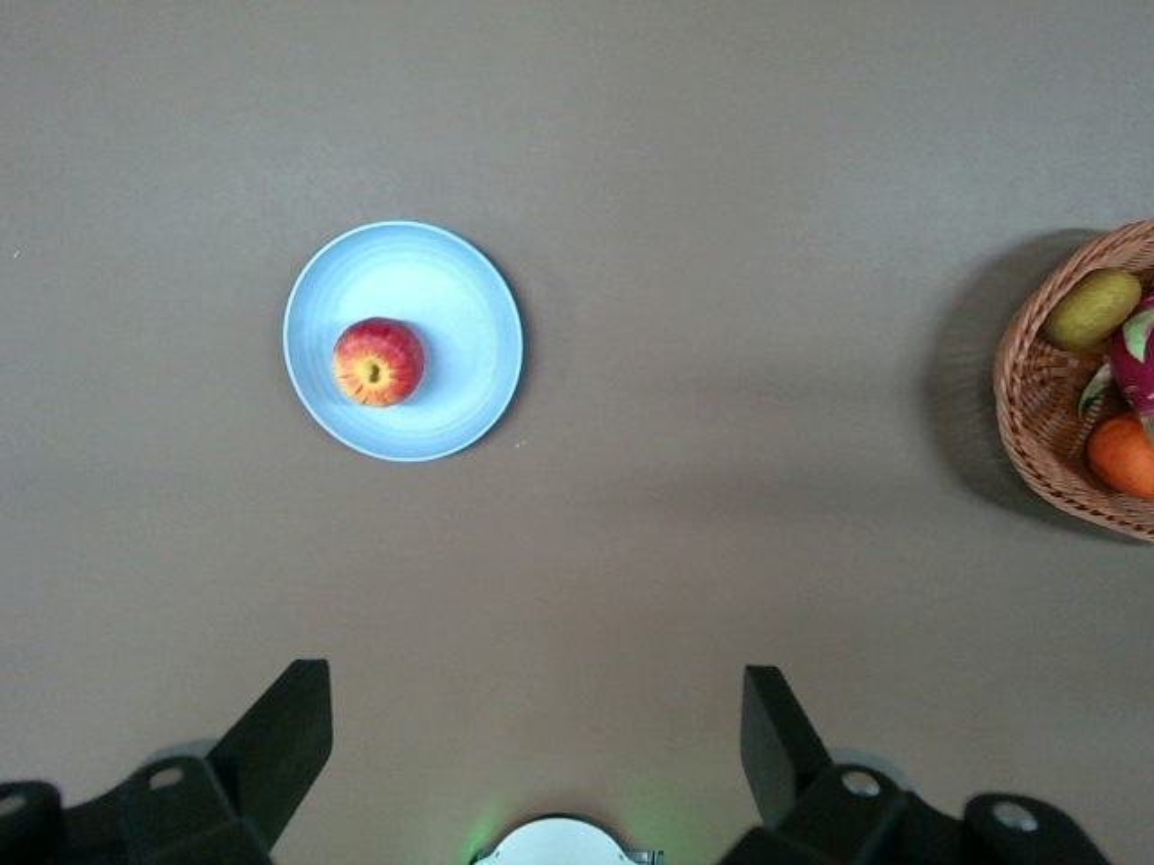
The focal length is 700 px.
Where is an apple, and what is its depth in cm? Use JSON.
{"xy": [377, 361], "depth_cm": 53.8}
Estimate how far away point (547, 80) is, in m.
0.557
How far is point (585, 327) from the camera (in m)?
0.598
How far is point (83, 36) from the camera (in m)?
0.551
